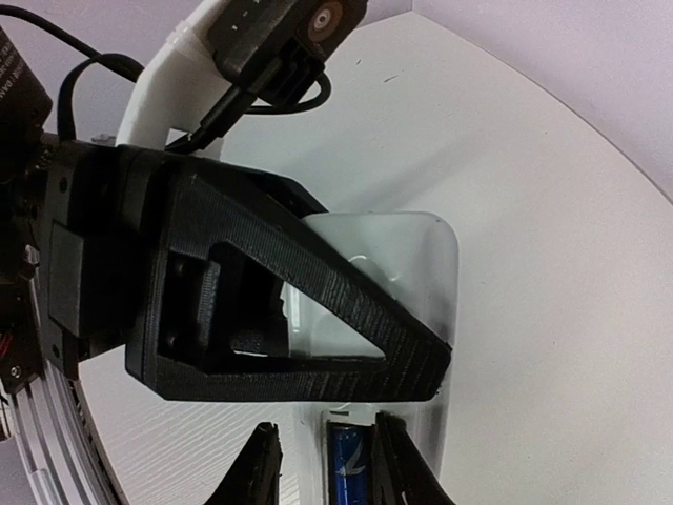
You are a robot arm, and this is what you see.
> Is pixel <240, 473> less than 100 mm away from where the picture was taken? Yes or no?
Yes.
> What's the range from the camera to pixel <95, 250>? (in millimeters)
72 mm.
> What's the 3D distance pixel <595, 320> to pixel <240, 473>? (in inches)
13.8 in.
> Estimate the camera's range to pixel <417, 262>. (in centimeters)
8.8 cm.
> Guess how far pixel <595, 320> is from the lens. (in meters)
0.280 m.
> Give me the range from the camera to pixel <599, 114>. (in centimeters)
40.7 cm.
